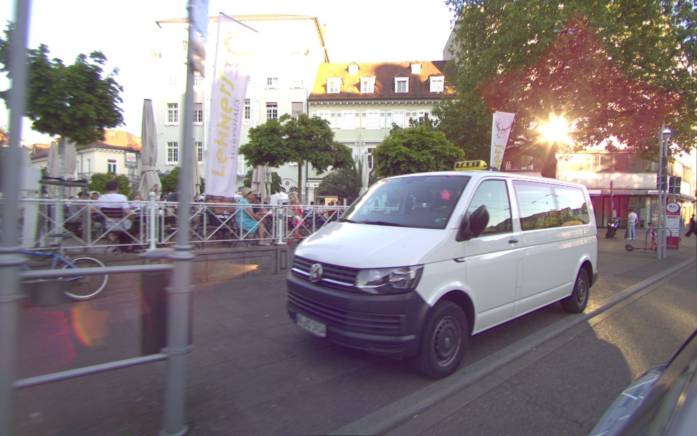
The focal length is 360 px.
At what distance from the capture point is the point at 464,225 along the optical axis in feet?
11.3

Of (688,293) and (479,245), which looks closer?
(479,245)

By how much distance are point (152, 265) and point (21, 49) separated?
476 cm

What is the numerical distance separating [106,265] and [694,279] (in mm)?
11945

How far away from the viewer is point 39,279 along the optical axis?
5.04m

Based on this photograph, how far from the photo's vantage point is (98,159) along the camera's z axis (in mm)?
46236

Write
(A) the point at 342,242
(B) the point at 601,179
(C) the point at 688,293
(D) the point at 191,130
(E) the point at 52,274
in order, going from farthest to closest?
(B) the point at 601,179 → (C) the point at 688,293 → (E) the point at 52,274 → (A) the point at 342,242 → (D) the point at 191,130

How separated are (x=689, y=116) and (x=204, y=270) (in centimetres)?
2079

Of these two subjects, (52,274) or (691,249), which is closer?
(52,274)

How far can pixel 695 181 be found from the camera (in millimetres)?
42687

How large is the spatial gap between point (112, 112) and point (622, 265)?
12.8 metres

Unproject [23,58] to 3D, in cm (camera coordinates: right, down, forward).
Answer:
(-179, -83, 201)

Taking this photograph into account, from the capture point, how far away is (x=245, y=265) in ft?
23.3

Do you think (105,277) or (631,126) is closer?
(105,277)

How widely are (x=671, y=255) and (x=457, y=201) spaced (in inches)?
544

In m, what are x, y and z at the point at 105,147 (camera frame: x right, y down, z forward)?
(-30.65, -8.14, 46.22)

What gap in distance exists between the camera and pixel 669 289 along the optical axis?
279 inches

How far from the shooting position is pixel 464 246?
3.35m

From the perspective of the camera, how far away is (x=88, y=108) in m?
5.85

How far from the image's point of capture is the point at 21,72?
72.2 inches

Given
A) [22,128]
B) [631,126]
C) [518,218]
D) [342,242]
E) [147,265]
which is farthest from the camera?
[631,126]

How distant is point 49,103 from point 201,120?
16.9ft

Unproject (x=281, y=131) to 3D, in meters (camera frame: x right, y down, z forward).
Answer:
(-1.49, -1.89, 8.59)
